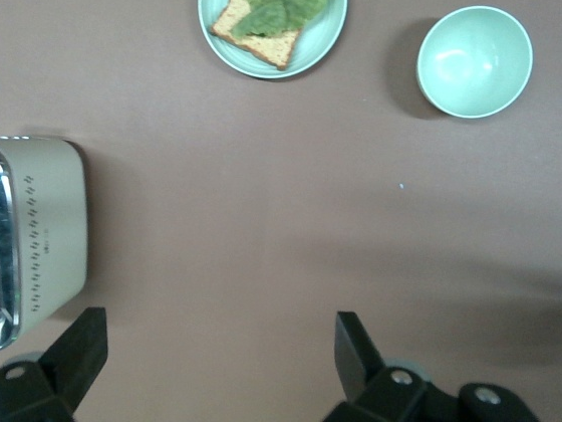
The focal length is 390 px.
The side offset from the fingertips to the toaster works out to 10.1 inches left.
Projected onto the approach axis, the distance from the fingertips to the toaster comes to 10.4 inches.
